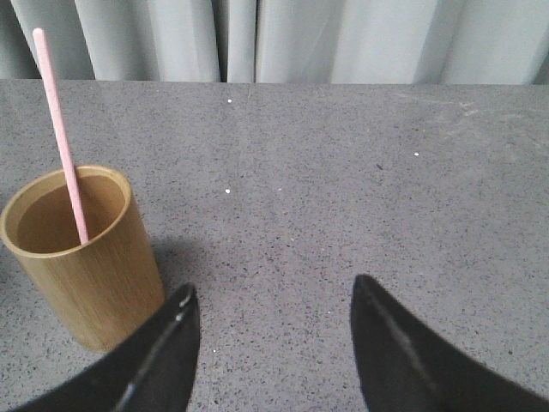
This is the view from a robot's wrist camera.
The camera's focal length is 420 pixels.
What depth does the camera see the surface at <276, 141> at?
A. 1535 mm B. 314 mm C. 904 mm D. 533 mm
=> D. 533 mm
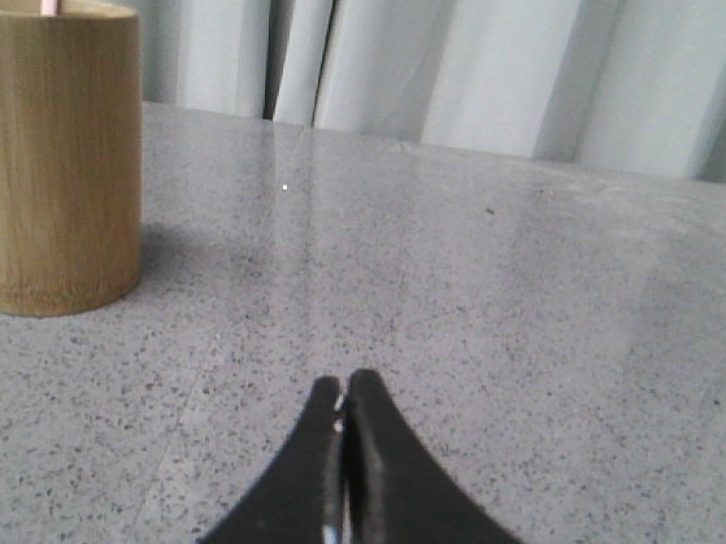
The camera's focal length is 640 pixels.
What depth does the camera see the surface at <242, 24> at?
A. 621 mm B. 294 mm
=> A. 621 mm
